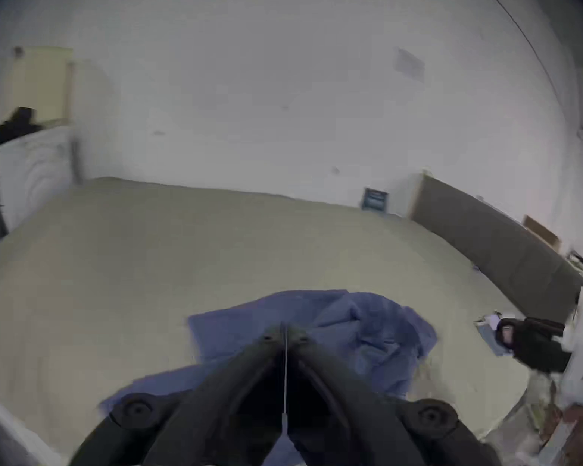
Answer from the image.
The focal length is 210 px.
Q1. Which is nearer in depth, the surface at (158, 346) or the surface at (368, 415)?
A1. The surface at (368, 415).

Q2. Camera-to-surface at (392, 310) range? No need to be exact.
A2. 40 cm.

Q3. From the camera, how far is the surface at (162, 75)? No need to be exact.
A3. 74 cm.

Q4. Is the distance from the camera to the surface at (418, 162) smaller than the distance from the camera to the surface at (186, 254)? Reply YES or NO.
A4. NO.

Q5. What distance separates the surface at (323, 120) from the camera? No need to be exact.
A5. 101 cm.

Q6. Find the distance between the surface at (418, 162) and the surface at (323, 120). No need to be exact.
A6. 71 cm.

